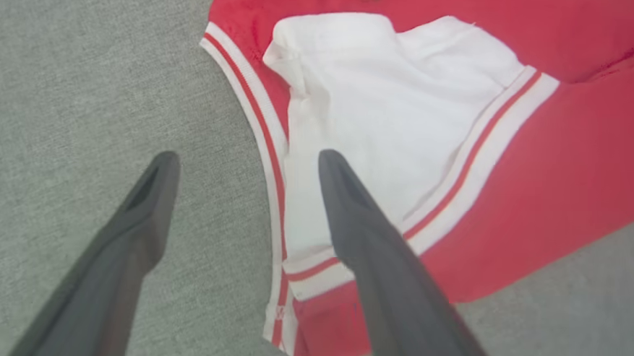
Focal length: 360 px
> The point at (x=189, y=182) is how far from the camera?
Maybe 6.8 in.
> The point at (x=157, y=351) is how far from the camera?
Maybe 6.4 in.
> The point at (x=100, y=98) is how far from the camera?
Maybe 6.6 in.
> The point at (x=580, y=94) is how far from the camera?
Maybe 8.2 in.
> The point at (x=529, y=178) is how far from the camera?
Maybe 7.7 in.
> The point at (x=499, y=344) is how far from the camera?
Maybe 7.9 in.
